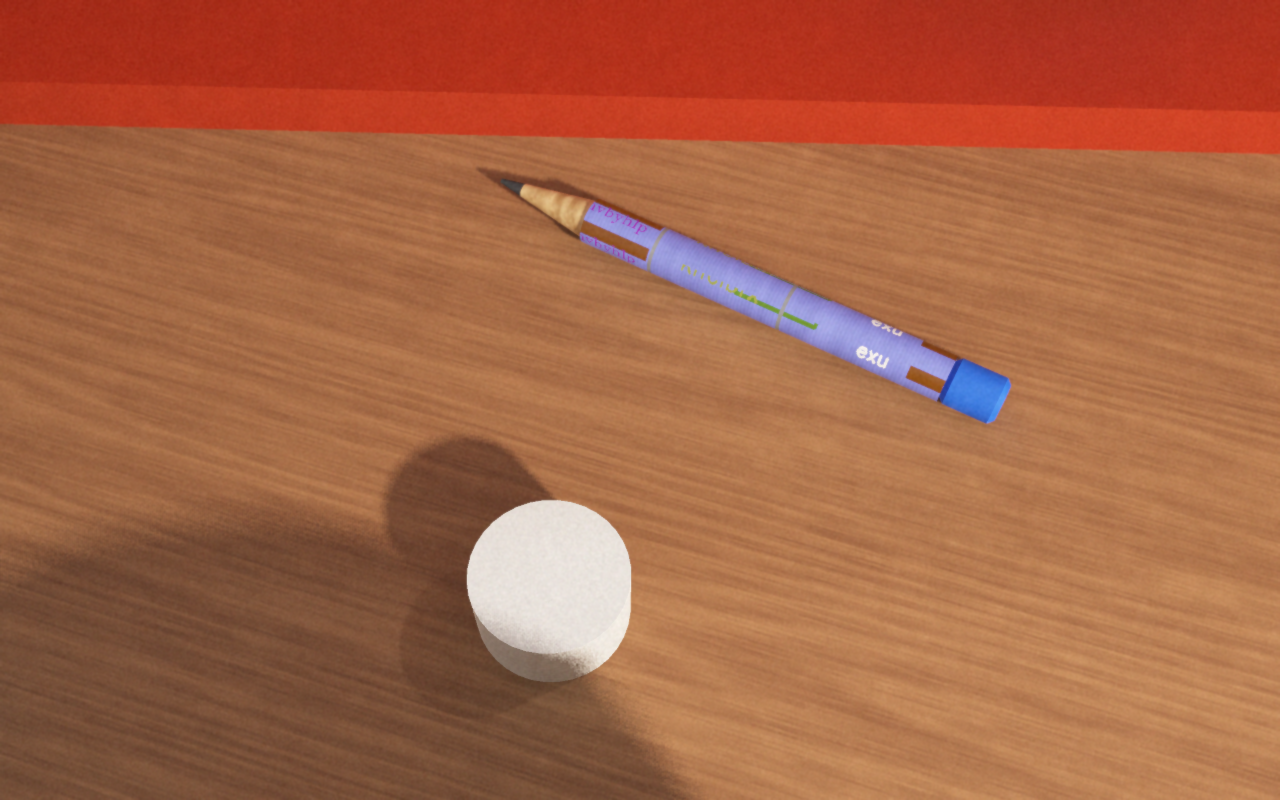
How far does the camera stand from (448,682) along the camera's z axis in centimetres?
19.0

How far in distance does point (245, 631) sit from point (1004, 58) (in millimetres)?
178

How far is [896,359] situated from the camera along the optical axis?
0.212 m

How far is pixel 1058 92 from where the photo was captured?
23.9 centimetres

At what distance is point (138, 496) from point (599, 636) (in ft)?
0.277

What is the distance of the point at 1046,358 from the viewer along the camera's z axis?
221 millimetres

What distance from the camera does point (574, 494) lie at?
0.206m

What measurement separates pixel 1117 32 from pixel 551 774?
0.600 feet

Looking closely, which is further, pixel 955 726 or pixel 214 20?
pixel 214 20

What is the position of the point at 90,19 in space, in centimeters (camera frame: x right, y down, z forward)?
(-11.1, -7.7, 24.5)

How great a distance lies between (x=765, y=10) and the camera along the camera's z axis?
249 millimetres

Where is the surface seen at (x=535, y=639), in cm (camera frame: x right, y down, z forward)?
(-1.5, 3.5, 17.9)

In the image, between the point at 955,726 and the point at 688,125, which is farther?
the point at 688,125

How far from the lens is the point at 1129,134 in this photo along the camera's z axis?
9.57 inches

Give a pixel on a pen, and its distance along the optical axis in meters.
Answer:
(777, 303), 0.217 meters

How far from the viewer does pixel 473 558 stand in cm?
18.5

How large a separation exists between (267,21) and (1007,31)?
0.150 m

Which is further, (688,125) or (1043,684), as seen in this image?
(688,125)
